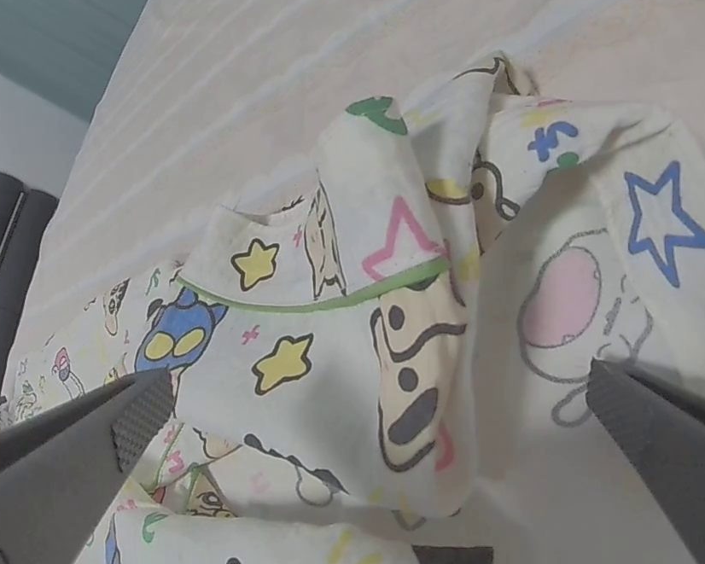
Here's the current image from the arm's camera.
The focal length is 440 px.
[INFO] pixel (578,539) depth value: 94 mm
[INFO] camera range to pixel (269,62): 273 mm
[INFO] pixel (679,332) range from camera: 88 mm
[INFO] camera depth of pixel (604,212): 107 mm
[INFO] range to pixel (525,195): 103 mm
